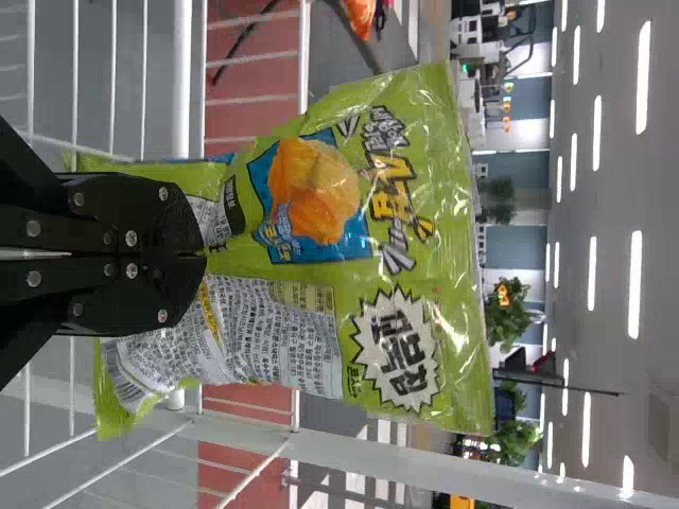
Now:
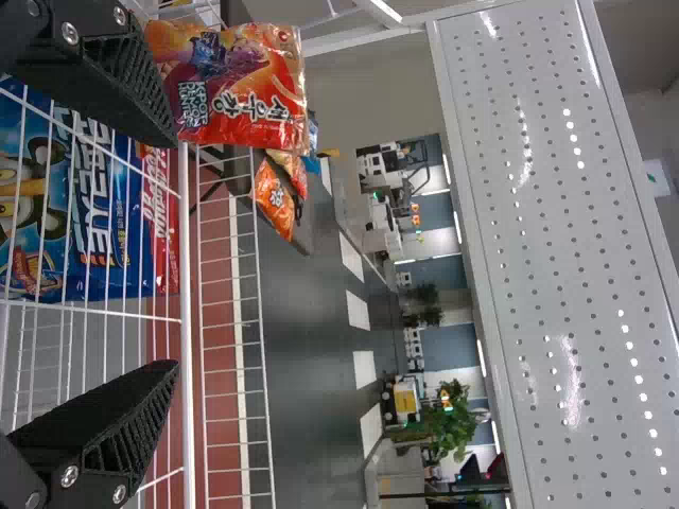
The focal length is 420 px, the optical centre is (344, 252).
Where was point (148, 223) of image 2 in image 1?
out of view
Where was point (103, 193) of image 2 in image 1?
out of view
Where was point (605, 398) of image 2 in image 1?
out of view
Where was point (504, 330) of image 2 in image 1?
out of view
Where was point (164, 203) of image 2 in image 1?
out of view
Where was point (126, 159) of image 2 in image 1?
out of view
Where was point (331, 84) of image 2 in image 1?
out of view
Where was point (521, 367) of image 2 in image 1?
out of view
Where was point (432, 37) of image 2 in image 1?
out of view
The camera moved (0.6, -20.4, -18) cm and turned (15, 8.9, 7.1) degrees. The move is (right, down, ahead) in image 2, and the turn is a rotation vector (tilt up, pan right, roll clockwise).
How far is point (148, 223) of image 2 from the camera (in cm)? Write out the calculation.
In image 1: out of view, so can't triangulate
Depth ≈ 50.4 cm
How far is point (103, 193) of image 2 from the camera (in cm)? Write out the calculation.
In image 1: out of view, so can't triangulate
Depth ≈ 46.4 cm
